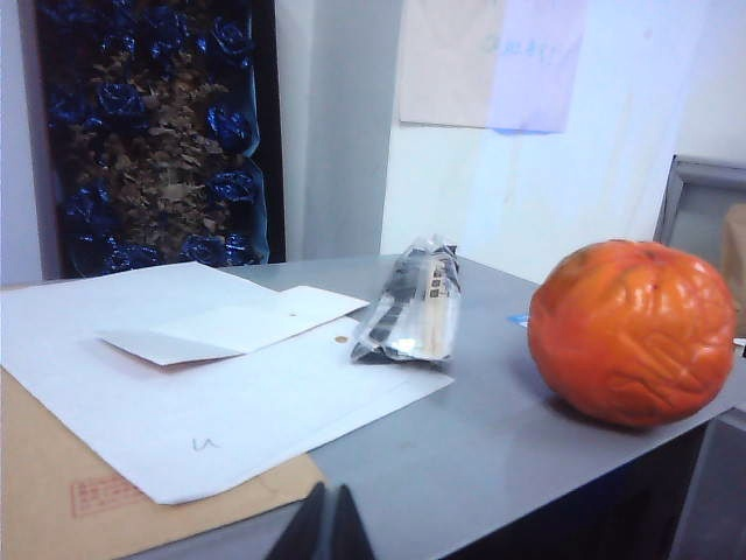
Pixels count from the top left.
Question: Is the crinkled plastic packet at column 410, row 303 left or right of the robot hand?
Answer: right

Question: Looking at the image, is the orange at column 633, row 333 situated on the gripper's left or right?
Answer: right

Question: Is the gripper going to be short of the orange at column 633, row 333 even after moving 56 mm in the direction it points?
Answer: Yep.

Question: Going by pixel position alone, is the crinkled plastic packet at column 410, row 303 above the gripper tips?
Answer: Yep.

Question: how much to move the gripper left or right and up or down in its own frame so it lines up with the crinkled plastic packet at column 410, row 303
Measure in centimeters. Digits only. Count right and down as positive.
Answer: 2.4, 8.1

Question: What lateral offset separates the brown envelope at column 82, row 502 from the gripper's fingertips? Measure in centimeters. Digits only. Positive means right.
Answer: -7.2

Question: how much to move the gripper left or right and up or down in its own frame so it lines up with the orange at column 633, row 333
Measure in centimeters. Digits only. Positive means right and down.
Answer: 9.7, 2.8

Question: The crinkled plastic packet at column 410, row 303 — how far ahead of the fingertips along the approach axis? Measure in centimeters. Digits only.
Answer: 19.7

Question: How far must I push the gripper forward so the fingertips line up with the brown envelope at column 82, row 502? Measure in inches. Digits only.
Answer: 1.2

